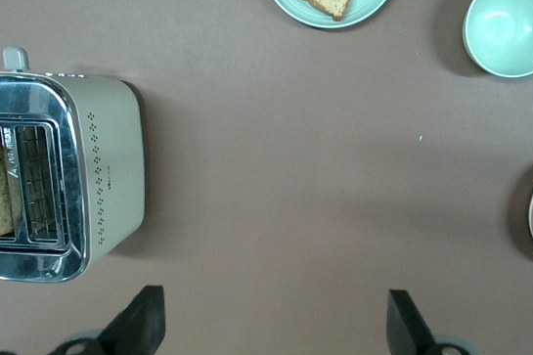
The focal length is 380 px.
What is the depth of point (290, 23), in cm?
55.1
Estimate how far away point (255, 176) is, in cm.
60.0
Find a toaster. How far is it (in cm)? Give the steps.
Position in the image: (67, 133)
Endpoints: (64, 73), (64, 280)
Size in pixels = 280 − 73 = 207 px
Physical size ≈ 25.2 cm
Distance from the camera = focal length × physical size / size in pixels = 380 × 25.2 / 207 = 46.3 cm
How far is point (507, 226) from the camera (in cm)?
60.0
